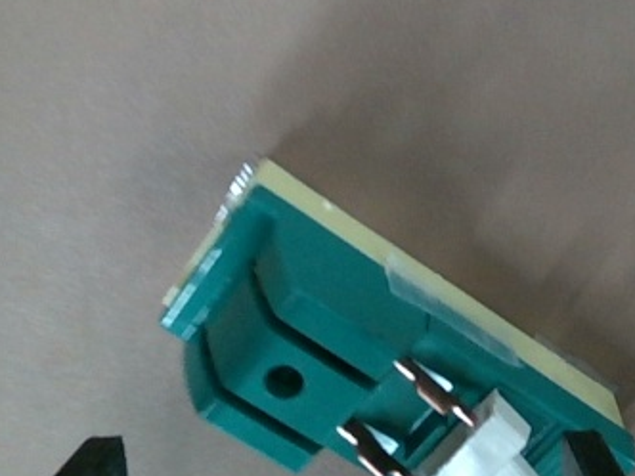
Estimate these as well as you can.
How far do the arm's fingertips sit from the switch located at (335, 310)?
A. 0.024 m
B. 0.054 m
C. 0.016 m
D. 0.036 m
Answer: D.
